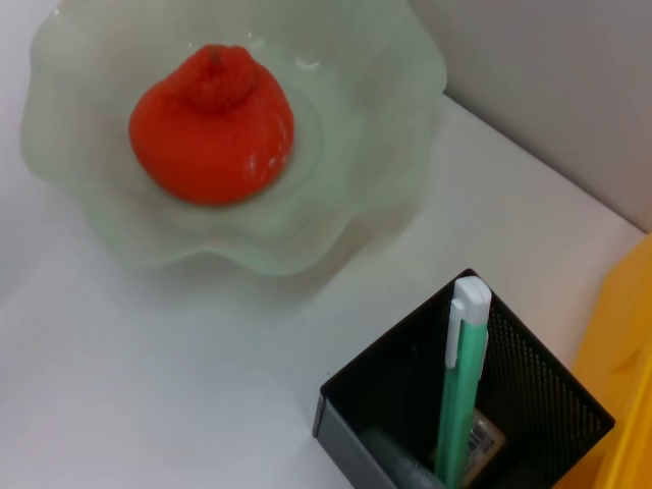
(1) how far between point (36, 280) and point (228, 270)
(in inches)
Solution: About 3.9 in
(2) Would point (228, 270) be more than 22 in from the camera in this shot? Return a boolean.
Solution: False
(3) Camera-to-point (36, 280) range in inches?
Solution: About 13.0 in
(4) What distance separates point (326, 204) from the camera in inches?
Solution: About 13.7 in
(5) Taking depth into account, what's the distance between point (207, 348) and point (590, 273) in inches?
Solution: About 8.5 in
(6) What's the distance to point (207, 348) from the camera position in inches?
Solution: About 12.6 in
